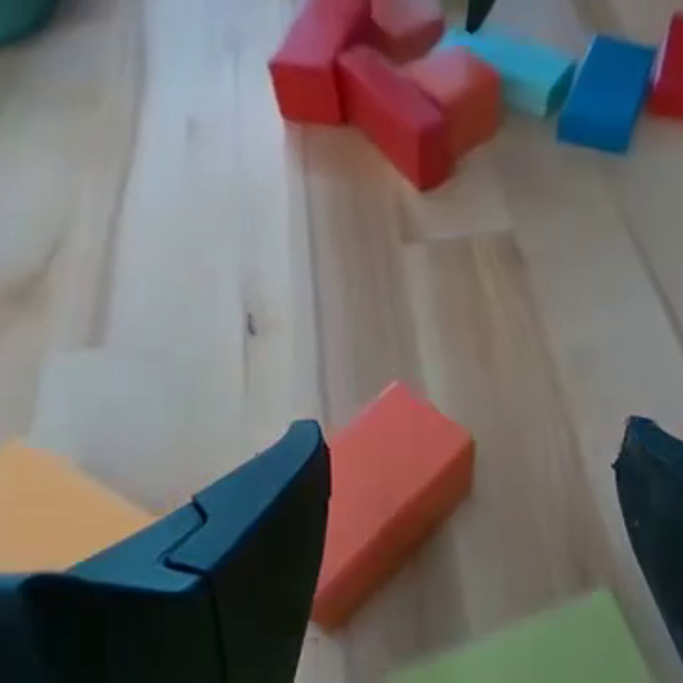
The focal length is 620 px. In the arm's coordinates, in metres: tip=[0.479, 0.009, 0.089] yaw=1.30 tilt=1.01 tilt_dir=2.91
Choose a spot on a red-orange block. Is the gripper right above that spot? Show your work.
Red-orange block: at (393, 488)
Spot straight below the gripper: (473, 584)
Gap right in the picture ≈ -0.019 m
Gap up in the picture ≈ 0.016 m
Picture right, in the arm's axes = (cos(yaw), sin(yaw)) = (cos(1.30), sin(1.30)) = (0.267, 0.964)
Picture up, in the arm's axes = (-sin(yaw), cos(yaw)) = (-0.964, 0.267)
Move = gap right · picture right + gap up · picture up = -0.019 · (0.267, 0.964) + 0.016 · (-0.964, 0.267) = (-0.020, -0.014) m
Goal = tip + move = (0.479, 0.009) + (-0.020, -0.014) = (0.459, -0.005) m
Length of the move = √((-0.020)² + (-0.014)²) = 0.024 m
Lined up (within 0.02 m)? 0.024 ≥ 0.02, so no
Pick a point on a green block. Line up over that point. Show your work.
Green block: at (534, 644)
Spot straight below the gripper: (473, 584)
Gap right in the picture ≈ 0.013 m
Gap up in the picture ≈ -0.018 m
Picture right, in the arm's axes = (cos(yaw), sin(yaw)) = (cos(1.30), sin(1.30)) = (0.267, 0.964)
Picture up, in the arm's axes = (-sin(yaw), cos(yaw)) = (-0.964, 0.267)
Move = gap right · picture right + gap up · picture up = 0.013 · (0.267, 0.964) + (-0.018) · (-0.964, 0.267) = (0.021, 0.008) m
Goal = tip + move = (0.479, 0.009) + (0.021, 0.008) = (0.500, 0.017) m
Length of the move = √(0.021² + 0.008²) = 0.022 m
Lined up before the move (within 0.02 m)? 0.022 ≥ 0.02, so no
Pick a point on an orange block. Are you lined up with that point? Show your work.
Orange block: at (33, 513)
Spot straight below the gripper: (473, 584)
Gap right in the picture ≈ -0.111 m
Gap up in the picture ≈ 0.010 m
Picture right, in the arm's axes = (cos(yaw), sin(yaw)) = (cos(1.30), sin(1.30)) = (0.267, 0.964)
Picture up, in the arm's axes = (-sin(yaw), cos(yaw)) = (-0.964, 0.267)
Move = gap right · picture right + gap up · picture up = -0.111 · (0.267, 0.964) + 0.010 · (-0.964, 0.267) = (-0.039, -0.104) m
Goal = tip + move = (0.479, 0.009) + (-0.039, -0.104) = (0.440, -0.095) m
Length of the move = √((-0.039)² + (-0.104)²) = 0.111 m
Lined up (within 0.02 m)? 0.111 ≥ 0.02, so no
